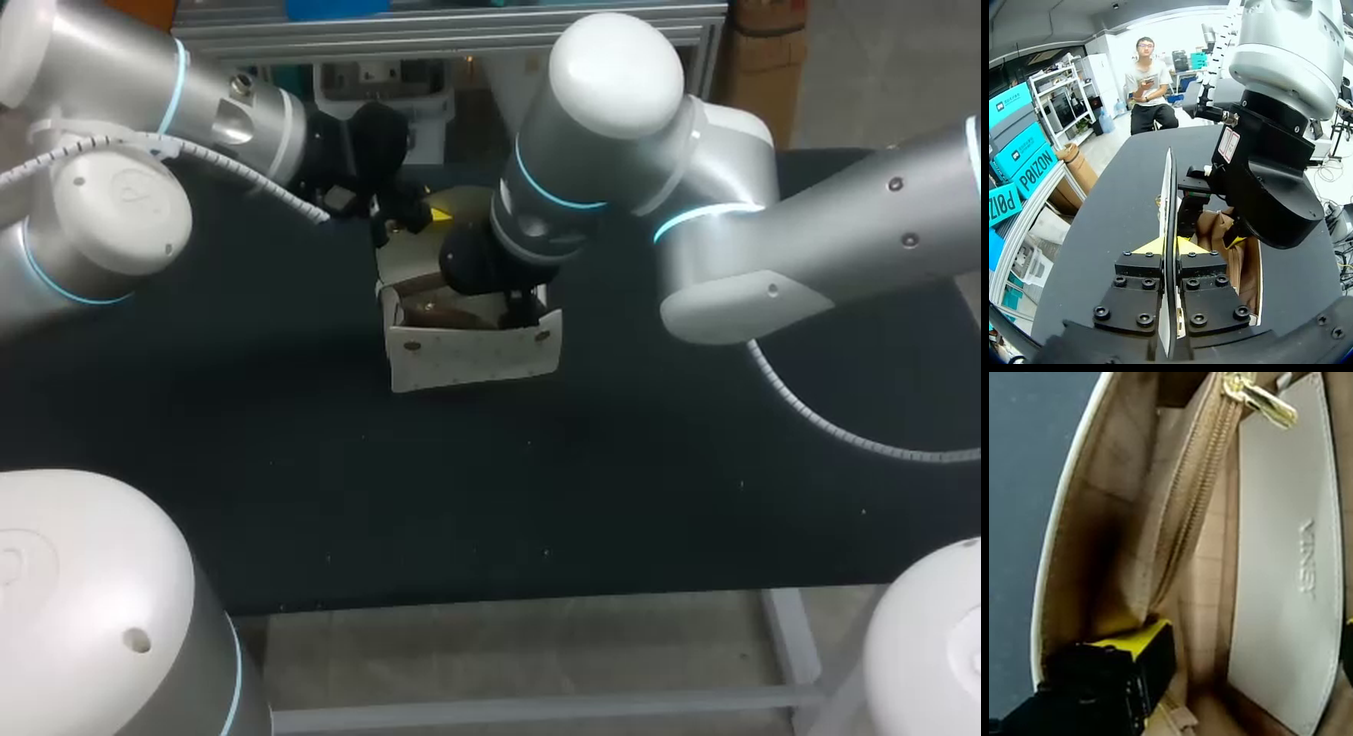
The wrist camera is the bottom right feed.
What's the distance from my viewpoint to the point at (1058, 421), in inches?
Answer:
about 7.1 inches
i need the depth for the point at (1043, 447)
(in inches)
Answer:
about 7.0 inches
What is the distance between the camera and the point at (1021, 450), in inches?
Answer:
about 6.9 inches
What's the distance between the point at (1043, 447) and the point at (998, 435), in inches?
Answer:
about 1.4 inches
What is the distance between the point at (1050, 374) and the point at (1040, 486), measured point to point, in inches?
Answer:
about 2.9 inches
If I'm looking through this camera, how far away is the point at (1019, 605), in inches?
Answer:
about 7.1 inches
please estimate depth for the point at (1040, 486)
(in inches)
Answer:
about 7.1 inches
camera to the point at (1050, 374) distance pls
(in inches)
Answer:
about 6.9 inches
